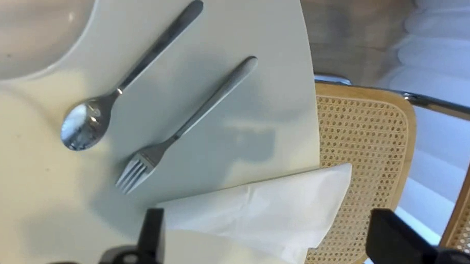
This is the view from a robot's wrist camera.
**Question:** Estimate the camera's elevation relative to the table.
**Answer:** 38.3 cm

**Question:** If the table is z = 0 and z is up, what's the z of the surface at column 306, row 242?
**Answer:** 1.7 cm

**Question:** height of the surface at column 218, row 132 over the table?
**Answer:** 0.0 cm

